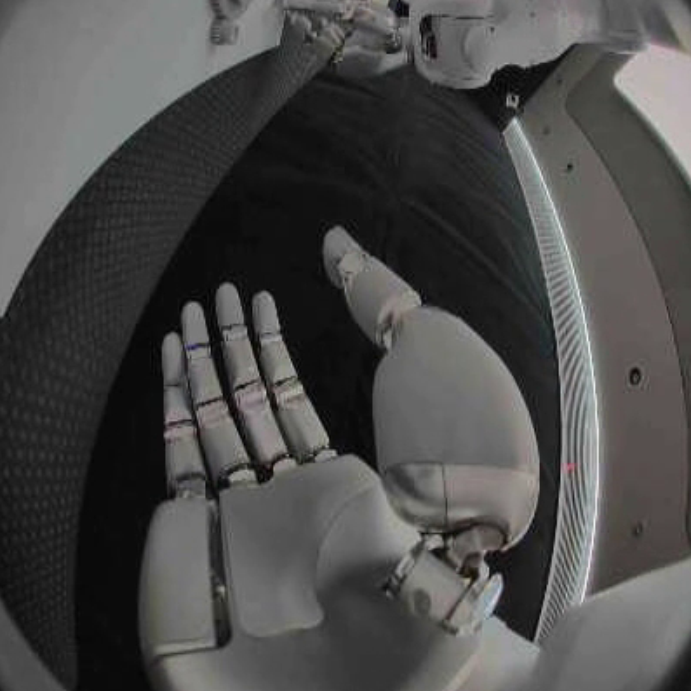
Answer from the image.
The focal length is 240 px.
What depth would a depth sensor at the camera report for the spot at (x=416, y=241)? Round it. 75 centimetres
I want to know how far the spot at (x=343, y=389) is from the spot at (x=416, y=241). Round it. 49 centimetres
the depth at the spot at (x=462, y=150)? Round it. 105 centimetres
